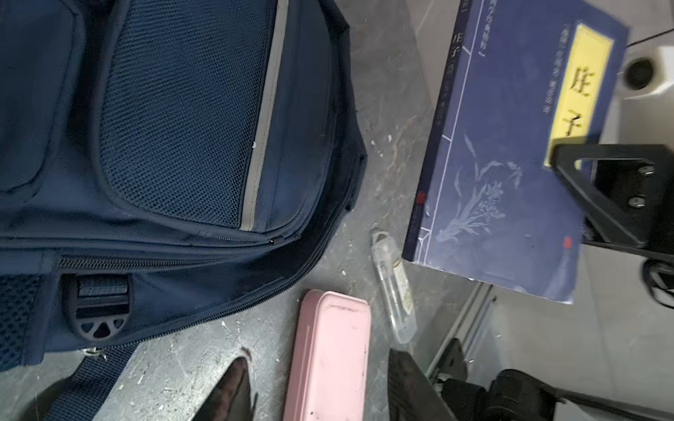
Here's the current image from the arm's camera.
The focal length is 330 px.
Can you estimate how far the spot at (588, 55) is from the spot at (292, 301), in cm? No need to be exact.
Just about 30 centimetres.
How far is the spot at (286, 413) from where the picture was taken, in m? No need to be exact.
Roughly 0.31 metres from the viewpoint.
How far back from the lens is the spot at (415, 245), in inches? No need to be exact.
It's roughly 7 inches from the lens.
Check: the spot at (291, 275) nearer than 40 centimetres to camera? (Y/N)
Y.
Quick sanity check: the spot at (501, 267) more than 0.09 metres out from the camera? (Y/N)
Y.
